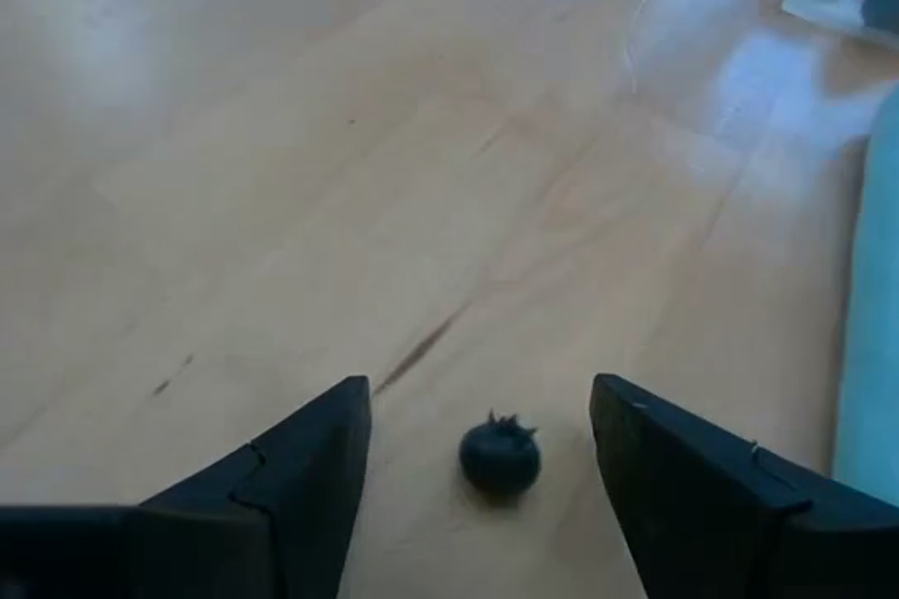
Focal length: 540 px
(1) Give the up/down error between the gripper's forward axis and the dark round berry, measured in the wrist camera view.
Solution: 0.6 inches down
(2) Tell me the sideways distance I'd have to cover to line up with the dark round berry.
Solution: 0.3 inches right
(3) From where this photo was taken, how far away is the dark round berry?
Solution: ~4.5 inches
